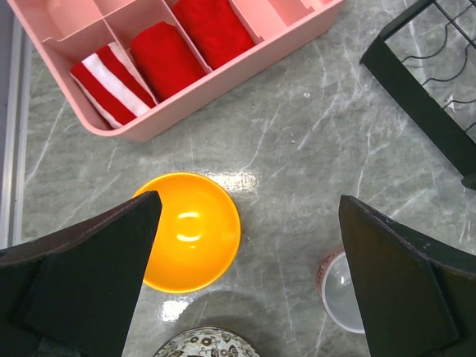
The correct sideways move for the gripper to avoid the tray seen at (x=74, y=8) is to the right.
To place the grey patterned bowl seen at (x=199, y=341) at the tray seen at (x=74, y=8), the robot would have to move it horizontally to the left in the image.
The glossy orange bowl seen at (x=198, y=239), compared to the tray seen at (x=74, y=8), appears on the right side in the image.
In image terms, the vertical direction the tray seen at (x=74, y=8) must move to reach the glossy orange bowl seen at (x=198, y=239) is down.
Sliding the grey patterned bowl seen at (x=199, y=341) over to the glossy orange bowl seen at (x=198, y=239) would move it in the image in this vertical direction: up.
